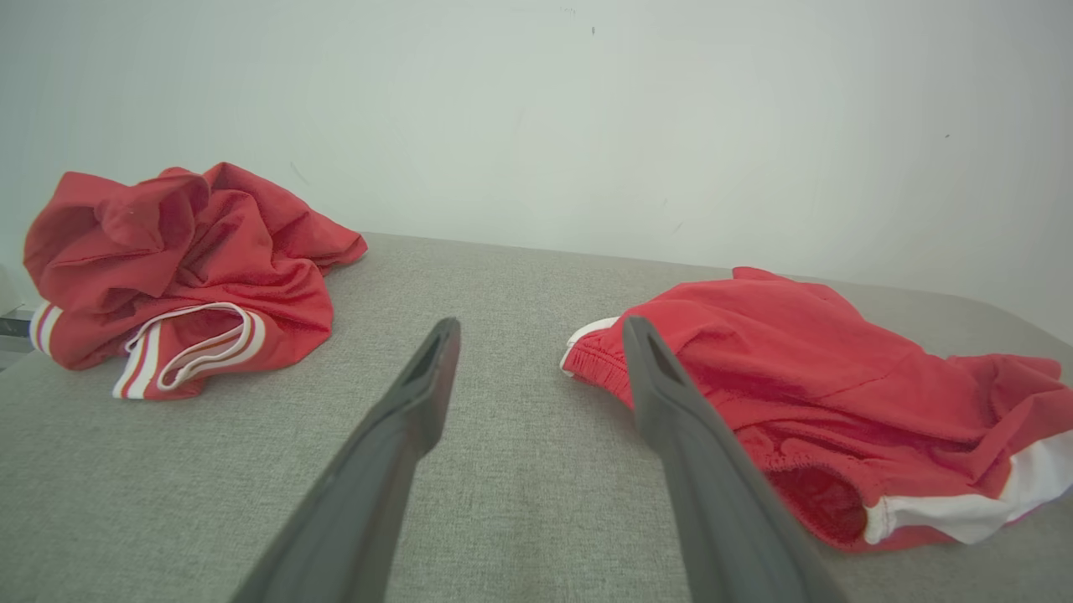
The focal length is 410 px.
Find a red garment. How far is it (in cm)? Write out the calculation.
Position in the image: (180, 260)
Endpoints: (190, 173), (203, 383)
Apparent size = √((203 − 190)² + (383 − 173)²) = 210 px
Physical size ≈ 11.5 cm
Distance = focal length × physical size ÷ apparent size = 410 × 11.5 ÷ 210 = 22.5 cm
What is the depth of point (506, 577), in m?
0.17
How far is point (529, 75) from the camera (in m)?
0.53
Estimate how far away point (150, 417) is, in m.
0.21
